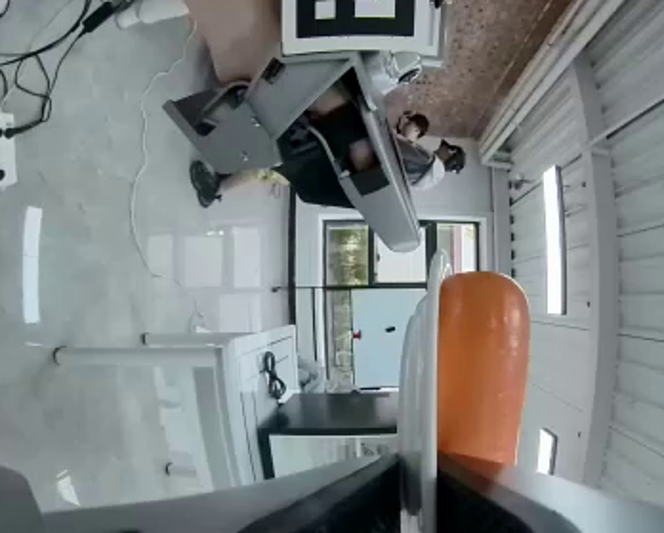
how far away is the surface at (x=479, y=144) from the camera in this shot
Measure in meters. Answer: 3.574
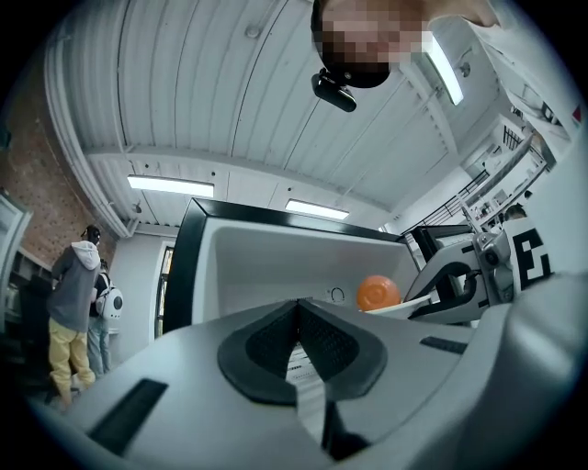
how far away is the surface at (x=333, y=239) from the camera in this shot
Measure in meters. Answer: 0.169
